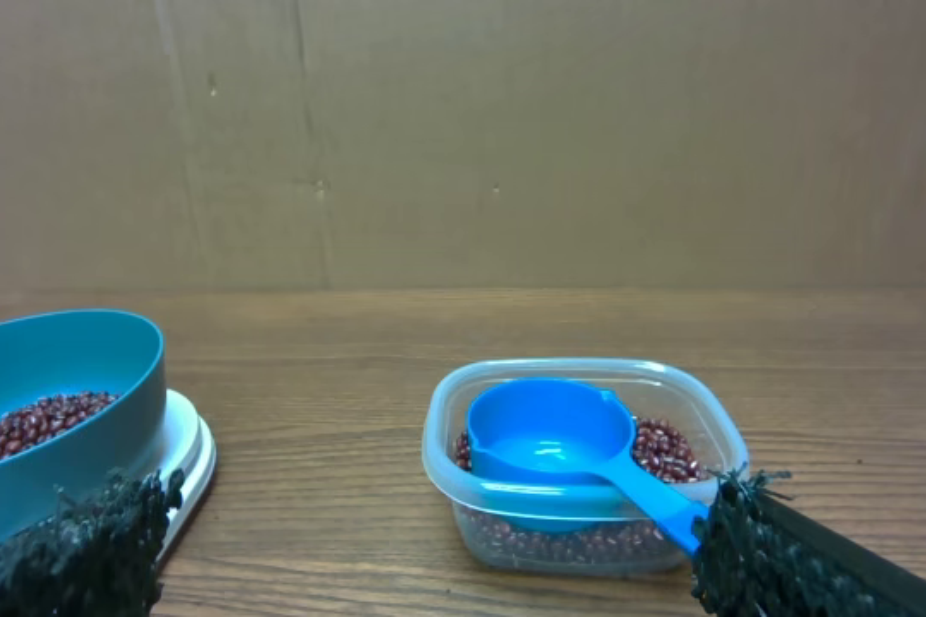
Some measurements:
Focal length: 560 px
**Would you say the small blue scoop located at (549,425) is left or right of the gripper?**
right

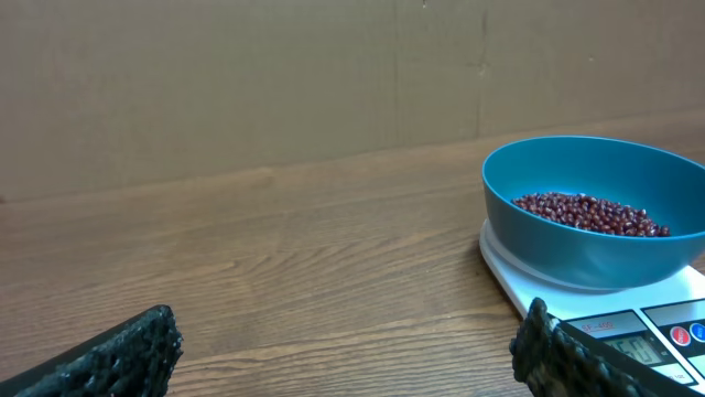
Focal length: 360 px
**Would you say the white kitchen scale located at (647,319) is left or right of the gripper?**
right

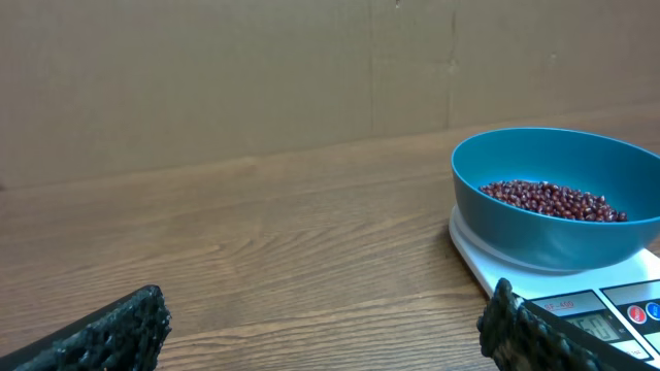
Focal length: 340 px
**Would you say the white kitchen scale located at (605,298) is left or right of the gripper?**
right

